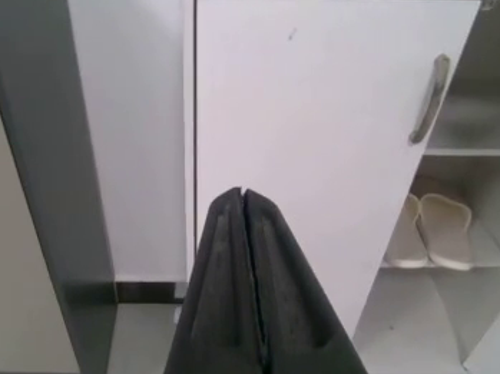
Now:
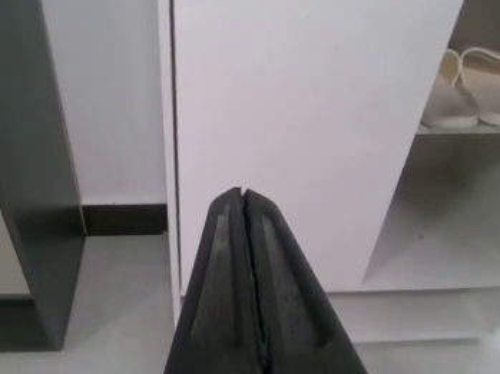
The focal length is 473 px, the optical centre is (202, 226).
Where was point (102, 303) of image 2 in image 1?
[132, 366]
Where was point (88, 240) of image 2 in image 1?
[119, 307]
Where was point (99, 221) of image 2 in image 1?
[129, 291]
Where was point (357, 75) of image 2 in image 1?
[329, 252]
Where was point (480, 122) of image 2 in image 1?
[430, 261]
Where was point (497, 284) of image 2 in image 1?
[451, 373]
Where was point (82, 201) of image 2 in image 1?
[116, 278]
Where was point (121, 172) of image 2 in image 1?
[148, 257]
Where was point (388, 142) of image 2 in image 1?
[354, 289]
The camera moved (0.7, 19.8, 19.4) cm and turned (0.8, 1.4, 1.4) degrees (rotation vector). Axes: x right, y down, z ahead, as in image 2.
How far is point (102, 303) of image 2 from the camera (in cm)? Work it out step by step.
Match in image 1: (132, 366)
Lens distortion: small
Corrected for the turn = (132, 366) rotated by (-0.8, -1.4, -1.4) degrees = (123, 376)
Parallax in y = 376 - 303 = 73 px
Pixels from centre = 376 - 226 = 150 px
Depth = (focal length * move down - pixels from centre * move ahead) / parallax = (473 * 19.8 - 150 * 19.4) / 73 = (9365.4 - 2910) / 73 = 6455.4 / 73 = 88.4 cm
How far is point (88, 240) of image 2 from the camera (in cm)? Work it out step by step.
Match in image 1: (119, 307)
Lens distortion: small
Corrected for the turn = (119, 307) rotated by (-0.8, -1.4, -1.4) degrees = (109, 316)
Parallax in y = 316 - 240 = 76 px
Pixels from centre = 316 - 226 = 90 px
Depth = (focal length * move down - pixels from centre * move ahead) / parallax = (473 * 19.8 - 90 * 19.4) / 76 = (9365.4 - 1746) / 76 = 7619.4 / 76 = 100.3 cm
